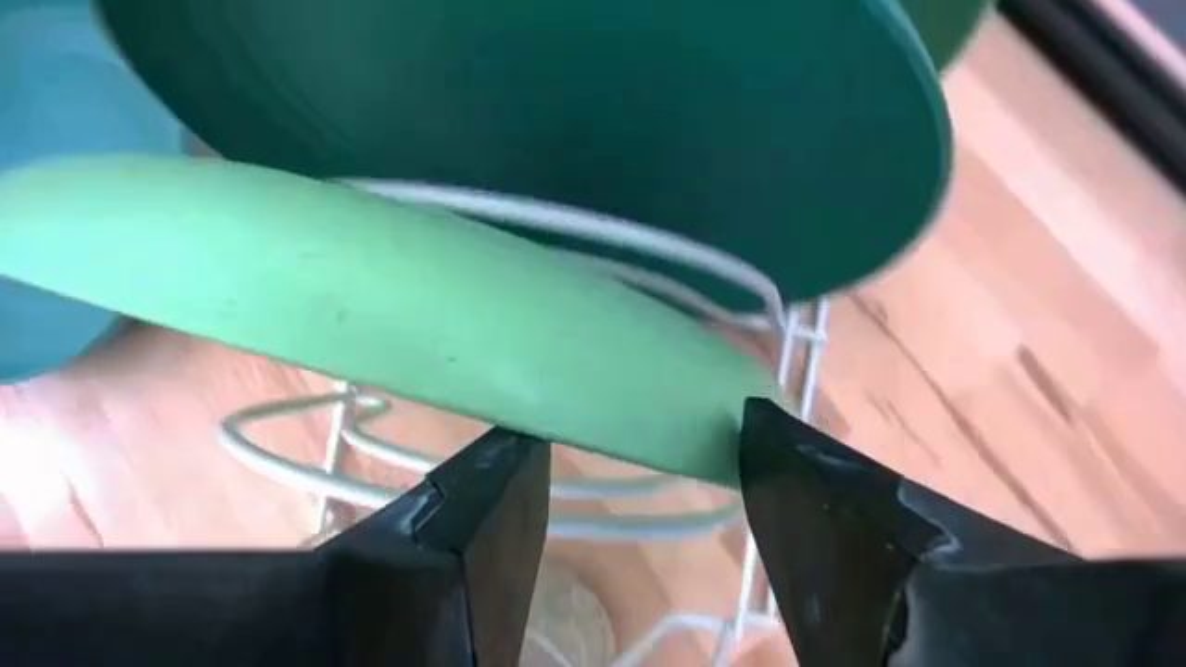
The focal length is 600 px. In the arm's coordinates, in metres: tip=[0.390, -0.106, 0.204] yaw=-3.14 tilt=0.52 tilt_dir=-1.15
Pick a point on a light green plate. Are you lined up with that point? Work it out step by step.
Light green plate: pixel (384, 293)
Going straight down, the gripper lands at: (649, 434)
Gap right in the picture ≈ -0.032 m
Gap up in the picture ≈ 0.020 m
Picture right, in the arm's axes = (cos(yaw), sin(yaw)) = (cos(-3.14), sin(-3.14)) = (-1.000, -0.002)
Picture up, in the arm's axes = (-sin(yaw), cos(yaw)) = (0.002, -1.000)
Move = gap right × picture right + gap up × picture up = -0.032 × (-1.000, -0.002) + 0.020 × (0.002, -1.000) = (0.032, -0.020) m
Target = tip + move = (0.390, -0.106) + (0.032, -0.020) = (0.422, -0.126) m
Length of the move = √(0.032² + (-0.020)²) = 0.038 m
Lined up (within 0.02 m)? 0.038 ≥ 0.02, so no
